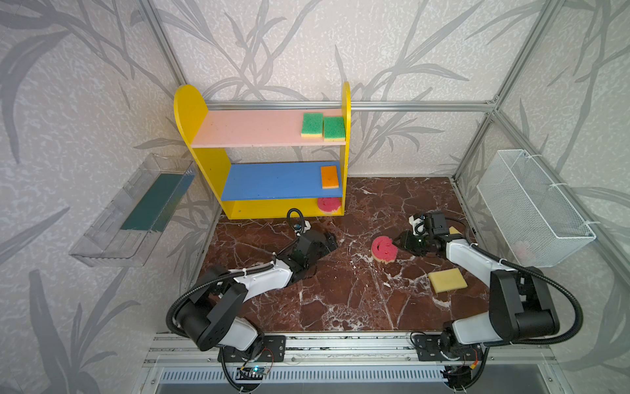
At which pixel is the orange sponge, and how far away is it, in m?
(329, 173), 1.031 m
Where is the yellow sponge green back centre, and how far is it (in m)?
(334, 127), 0.787 m
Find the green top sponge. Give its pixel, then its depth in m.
(312, 126), 0.790 m
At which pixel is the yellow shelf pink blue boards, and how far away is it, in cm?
(244, 191), 98.0 cm
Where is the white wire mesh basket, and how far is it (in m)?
(546, 231), 0.624 m
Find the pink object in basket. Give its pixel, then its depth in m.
(526, 252), 0.732 m
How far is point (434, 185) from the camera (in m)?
1.210
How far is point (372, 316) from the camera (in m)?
0.819
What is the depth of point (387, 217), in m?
1.084
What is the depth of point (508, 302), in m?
0.445
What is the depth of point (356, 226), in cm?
105.2
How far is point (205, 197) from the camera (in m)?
1.097
